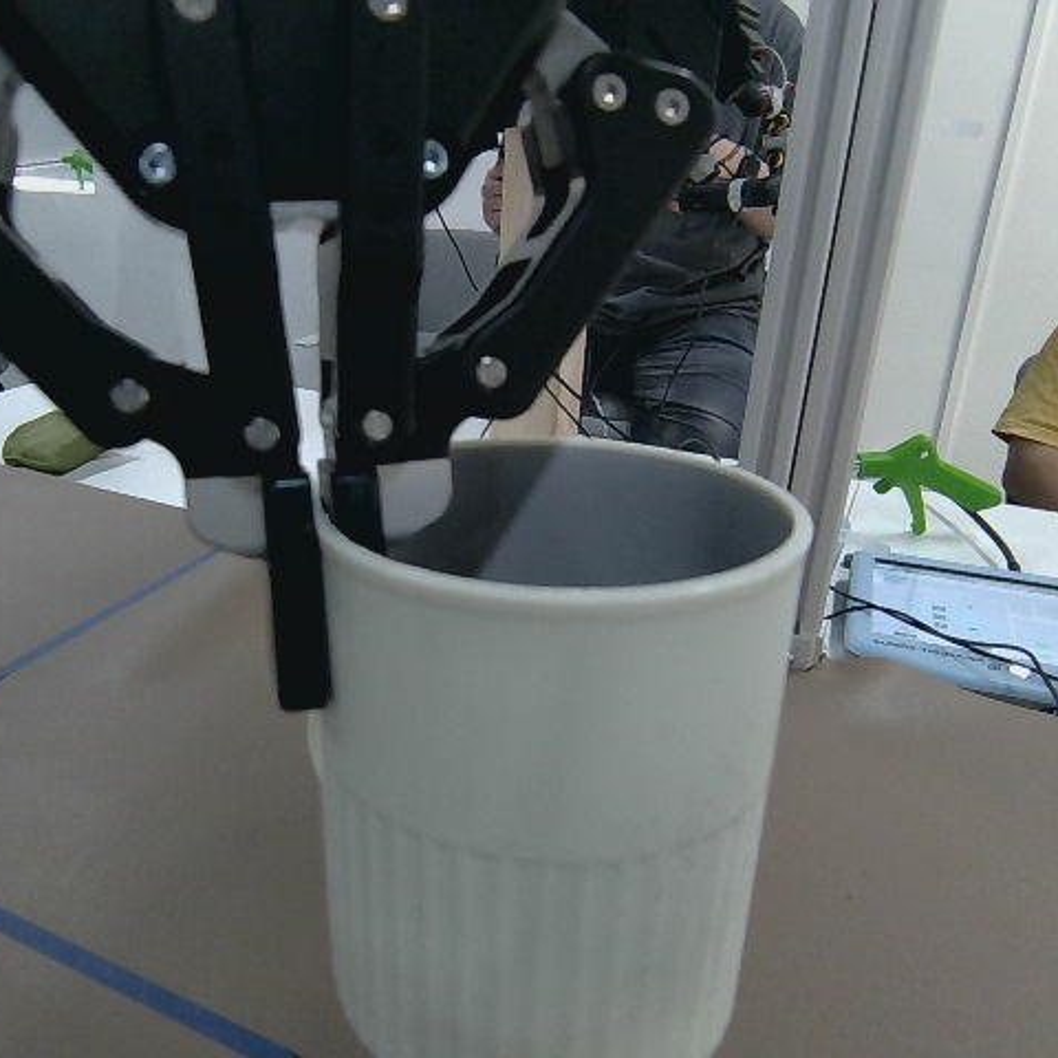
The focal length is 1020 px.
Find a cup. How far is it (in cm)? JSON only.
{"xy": [560, 662], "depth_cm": 13.5}
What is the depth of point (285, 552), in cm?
16.2
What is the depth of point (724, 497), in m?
0.181
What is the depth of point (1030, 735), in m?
0.571
